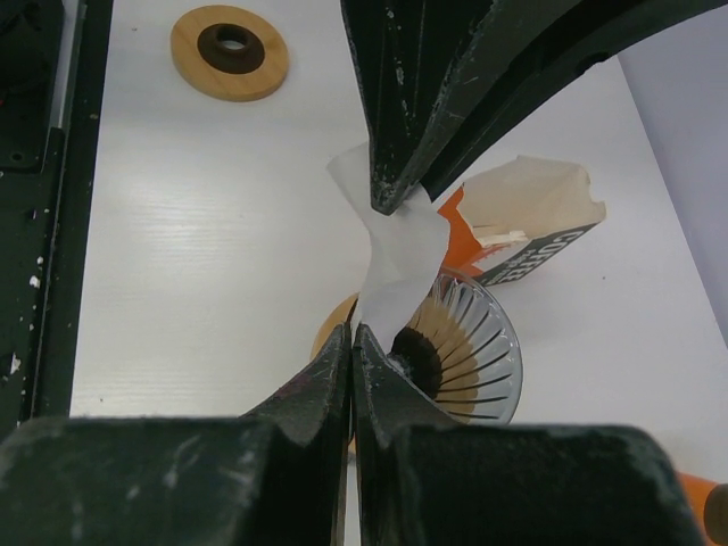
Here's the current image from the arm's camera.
Q1. Checking: how far is the spot at 130,374 from my camera right now? Reply in plain English.
A1. The camera sees the spot at 130,374 at a depth of 343 mm.

Q2. Give an estimate of the distance between the spot at 654,372 and the spot at 686,263. Reply in plain English.
A2. The direct distance between the spot at 654,372 and the spot at 686,263 works out to 176 mm.

Q3. Is the camera more than 300 mm away from the spot at 654,372? (Y/N)
A3. Y.

Q4. The spot at 530,22 or the spot at 539,284: which one is farther away from the camera? Reply in plain English.
A4. Measured from the camera, the farther of the spot at 530,22 and the spot at 539,284 is the spot at 539,284.

Q5. I'd like the distance from the camera to the spot at 342,75. Reply in plain English.
A5. From the viewpoint of this photo, the spot at 342,75 is 514 mm away.

Q6. What depth does the camera see the spot at 686,263 at? Reply in plain English.
A6. The distance between the camera and the spot at 686,263 comes out to 576 mm.

Q7. Report the depth value at the spot at 653,47. Reply in plain English.
A7. The camera depth at the spot at 653,47 is 646 mm.

